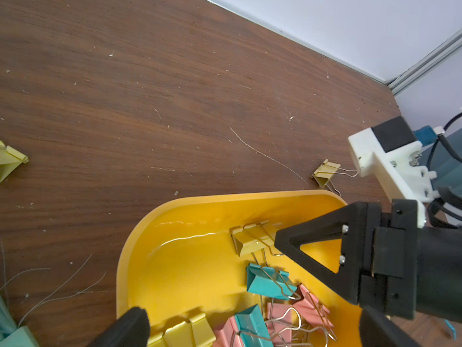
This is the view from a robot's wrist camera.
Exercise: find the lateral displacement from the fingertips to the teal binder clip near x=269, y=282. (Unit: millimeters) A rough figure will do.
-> right 19 mm
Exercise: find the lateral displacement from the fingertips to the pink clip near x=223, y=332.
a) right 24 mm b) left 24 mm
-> b
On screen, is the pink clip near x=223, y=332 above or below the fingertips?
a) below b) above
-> a
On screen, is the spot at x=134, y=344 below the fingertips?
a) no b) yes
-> b
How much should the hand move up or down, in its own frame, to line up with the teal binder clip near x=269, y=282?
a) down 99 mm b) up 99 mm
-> a
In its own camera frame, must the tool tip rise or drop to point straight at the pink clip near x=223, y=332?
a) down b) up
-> a
